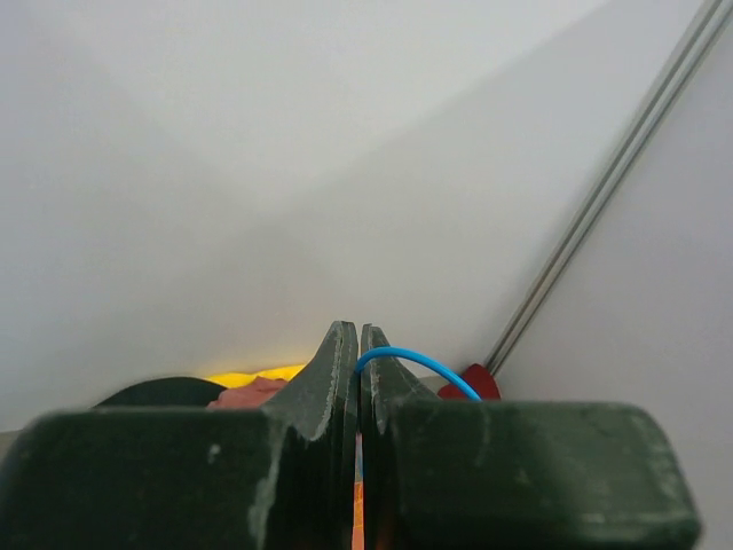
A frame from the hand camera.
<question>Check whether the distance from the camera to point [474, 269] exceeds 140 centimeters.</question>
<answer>no</answer>
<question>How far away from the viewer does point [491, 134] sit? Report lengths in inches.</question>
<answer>25.0 inches</answer>
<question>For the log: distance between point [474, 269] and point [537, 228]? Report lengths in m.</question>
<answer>0.134 meters</answer>
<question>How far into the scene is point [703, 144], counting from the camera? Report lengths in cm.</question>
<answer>64.4 centimeters</answer>
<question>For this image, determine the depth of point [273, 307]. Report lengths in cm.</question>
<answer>69.1 centimeters</answer>
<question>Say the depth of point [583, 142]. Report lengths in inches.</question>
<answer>27.9 inches</answer>
